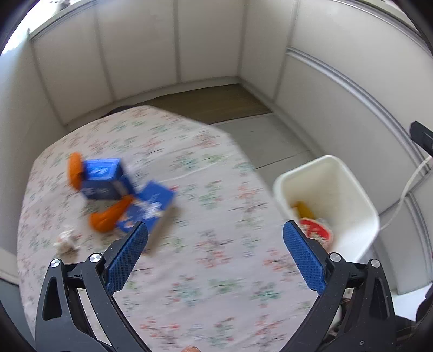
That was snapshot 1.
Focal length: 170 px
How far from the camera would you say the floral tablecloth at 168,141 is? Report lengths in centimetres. 32.6 centimetres.
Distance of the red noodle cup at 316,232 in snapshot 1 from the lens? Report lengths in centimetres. 34.4 centimetres.
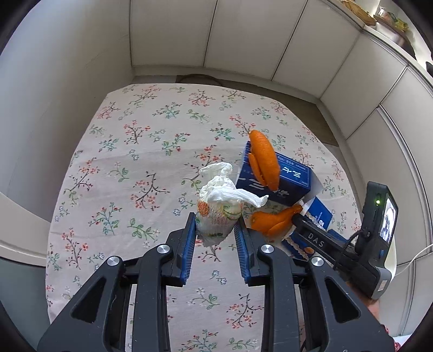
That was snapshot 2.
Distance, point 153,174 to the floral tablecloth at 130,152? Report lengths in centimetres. 5.7 centimetres.
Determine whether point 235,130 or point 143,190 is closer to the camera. Point 143,190.
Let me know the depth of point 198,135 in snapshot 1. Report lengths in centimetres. 34.0 centimetres.
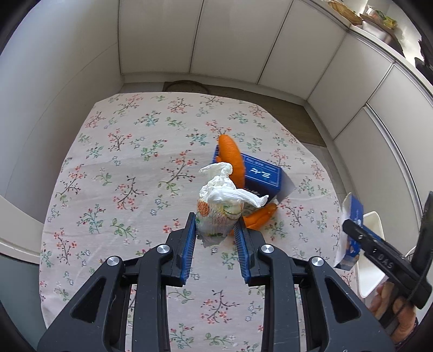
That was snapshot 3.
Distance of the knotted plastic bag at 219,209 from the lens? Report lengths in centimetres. 9.8 centimetres.
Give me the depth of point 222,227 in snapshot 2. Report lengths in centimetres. 10.2 centimetres.
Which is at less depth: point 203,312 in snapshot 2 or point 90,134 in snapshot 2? Point 203,312 in snapshot 2.
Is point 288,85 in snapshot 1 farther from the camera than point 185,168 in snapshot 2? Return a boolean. True
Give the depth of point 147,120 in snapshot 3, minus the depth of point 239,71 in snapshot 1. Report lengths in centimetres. -63.7 centimetres.
